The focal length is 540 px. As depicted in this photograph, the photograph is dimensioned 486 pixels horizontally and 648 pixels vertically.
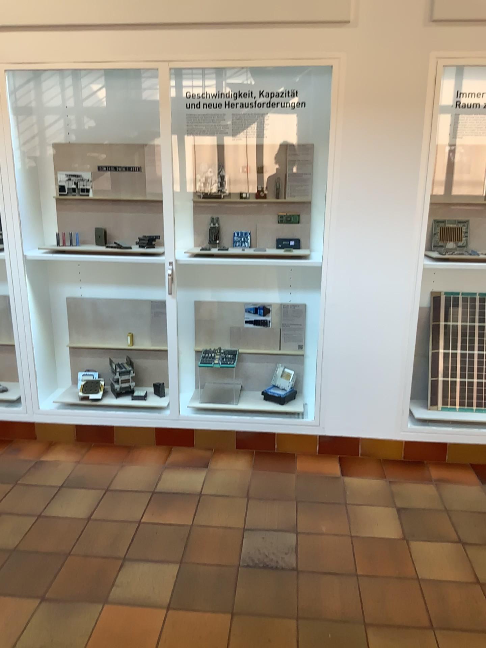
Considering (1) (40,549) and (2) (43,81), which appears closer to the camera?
(1) (40,549)

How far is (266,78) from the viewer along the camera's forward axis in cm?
272

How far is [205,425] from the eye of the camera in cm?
322

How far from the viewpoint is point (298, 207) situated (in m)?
3.18

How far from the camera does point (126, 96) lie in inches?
124

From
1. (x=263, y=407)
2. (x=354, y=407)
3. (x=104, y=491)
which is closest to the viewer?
(x=104, y=491)

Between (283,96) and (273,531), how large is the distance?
221 centimetres

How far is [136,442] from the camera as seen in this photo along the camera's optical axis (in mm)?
3273

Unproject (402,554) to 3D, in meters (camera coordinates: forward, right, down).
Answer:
(2.36, 0.70, 1.04)

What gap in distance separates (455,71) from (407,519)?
2425 millimetres

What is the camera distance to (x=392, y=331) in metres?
2.97

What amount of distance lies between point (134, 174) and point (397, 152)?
4.99 ft

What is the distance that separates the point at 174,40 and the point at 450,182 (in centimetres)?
170

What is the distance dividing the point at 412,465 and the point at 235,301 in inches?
56.1

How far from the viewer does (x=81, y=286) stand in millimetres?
3471

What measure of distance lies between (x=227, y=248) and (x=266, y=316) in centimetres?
52

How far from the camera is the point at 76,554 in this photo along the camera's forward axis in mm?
2334

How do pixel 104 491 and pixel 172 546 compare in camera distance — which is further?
pixel 104 491

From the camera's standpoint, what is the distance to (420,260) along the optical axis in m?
2.88

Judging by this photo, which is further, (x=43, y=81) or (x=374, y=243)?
(x=43, y=81)

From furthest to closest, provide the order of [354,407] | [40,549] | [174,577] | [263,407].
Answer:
[263,407]
[354,407]
[40,549]
[174,577]

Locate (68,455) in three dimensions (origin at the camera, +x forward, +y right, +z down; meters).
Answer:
(3.13, -1.01, 0.81)

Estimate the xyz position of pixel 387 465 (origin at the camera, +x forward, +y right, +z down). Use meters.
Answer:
(3.06, 0.83, 0.85)
